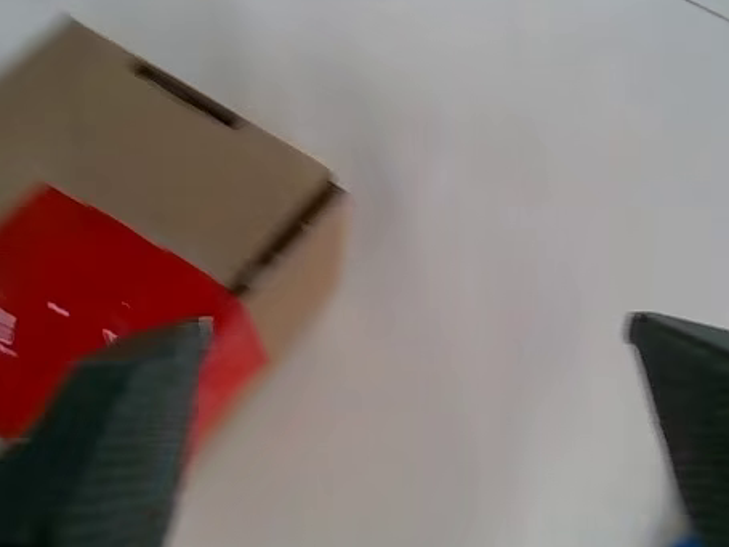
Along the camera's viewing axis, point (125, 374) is 2.9 inches out.
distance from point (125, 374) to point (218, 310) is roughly 2.5 inches
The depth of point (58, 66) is 6.7 inches.
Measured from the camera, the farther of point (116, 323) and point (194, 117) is point (194, 117).
